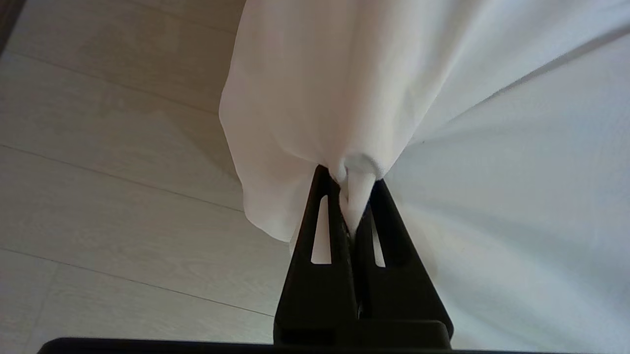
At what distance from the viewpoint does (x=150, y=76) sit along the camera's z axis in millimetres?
709

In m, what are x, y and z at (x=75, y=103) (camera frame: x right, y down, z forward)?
(-0.536, -0.169, 0.702)

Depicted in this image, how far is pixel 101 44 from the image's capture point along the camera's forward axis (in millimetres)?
704

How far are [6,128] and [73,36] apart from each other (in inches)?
9.82

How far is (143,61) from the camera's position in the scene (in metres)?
0.709

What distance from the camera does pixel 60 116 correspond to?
0.700 metres

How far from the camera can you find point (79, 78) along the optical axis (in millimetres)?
702

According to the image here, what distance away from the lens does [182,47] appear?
2.367ft

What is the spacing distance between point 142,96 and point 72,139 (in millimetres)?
182

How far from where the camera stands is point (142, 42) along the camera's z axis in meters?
0.711

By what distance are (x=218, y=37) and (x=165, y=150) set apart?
11.18 inches

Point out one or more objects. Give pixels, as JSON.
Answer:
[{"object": "duvet", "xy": [345, 88]}]

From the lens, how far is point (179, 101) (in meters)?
0.711

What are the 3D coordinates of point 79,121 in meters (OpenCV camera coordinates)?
(-0.526, -0.131, 0.702)

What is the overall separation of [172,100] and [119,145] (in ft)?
0.504
